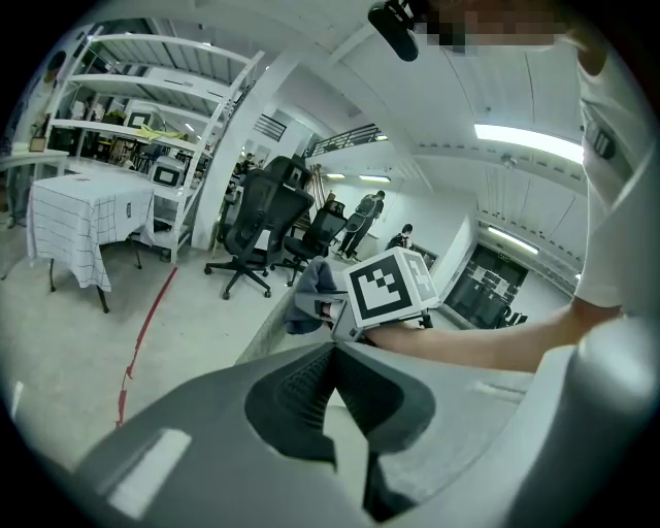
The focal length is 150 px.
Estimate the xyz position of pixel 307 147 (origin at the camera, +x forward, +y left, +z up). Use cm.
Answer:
(604.8, 107.4, 539.8)

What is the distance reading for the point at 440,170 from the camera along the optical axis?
2314 millimetres

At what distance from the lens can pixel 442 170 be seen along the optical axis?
227.8 centimetres

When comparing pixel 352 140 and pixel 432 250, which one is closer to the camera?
pixel 432 250

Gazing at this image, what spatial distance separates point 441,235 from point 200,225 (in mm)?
3851

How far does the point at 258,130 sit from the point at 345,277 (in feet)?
24.553

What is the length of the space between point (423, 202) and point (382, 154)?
58.04 inches

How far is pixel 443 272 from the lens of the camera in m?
2.988

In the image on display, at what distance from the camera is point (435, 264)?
2701mm

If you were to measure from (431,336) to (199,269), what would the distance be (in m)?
1.696

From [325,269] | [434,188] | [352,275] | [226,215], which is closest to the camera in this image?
[352,275]

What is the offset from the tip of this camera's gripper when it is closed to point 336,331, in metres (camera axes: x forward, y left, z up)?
(0.061, 0.002, -0.021)

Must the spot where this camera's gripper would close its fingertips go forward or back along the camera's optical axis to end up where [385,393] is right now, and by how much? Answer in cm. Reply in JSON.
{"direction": "back", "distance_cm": 4.4}

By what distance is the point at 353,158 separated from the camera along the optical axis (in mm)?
3938

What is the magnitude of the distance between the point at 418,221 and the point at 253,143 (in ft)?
21.172

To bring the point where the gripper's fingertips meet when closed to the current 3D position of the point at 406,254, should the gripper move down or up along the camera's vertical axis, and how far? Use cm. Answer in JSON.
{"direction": "up", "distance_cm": 6.6}

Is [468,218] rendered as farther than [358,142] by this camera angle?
No

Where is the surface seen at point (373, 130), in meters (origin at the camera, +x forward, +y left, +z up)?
(3.264, -1.112, 3.593)

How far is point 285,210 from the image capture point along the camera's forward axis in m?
1.092

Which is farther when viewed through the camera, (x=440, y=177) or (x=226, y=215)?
(x=440, y=177)

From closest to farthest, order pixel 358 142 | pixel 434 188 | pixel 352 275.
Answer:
pixel 352 275, pixel 434 188, pixel 358 142

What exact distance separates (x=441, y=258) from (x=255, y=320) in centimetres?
316.5

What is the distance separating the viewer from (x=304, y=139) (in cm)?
578.9

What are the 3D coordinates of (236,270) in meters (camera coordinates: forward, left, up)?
(1.320, 0.879, -0.037)

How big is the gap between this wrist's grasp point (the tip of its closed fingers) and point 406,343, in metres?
0.090

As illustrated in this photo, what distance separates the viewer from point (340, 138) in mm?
4514

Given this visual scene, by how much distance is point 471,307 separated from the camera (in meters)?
3.638
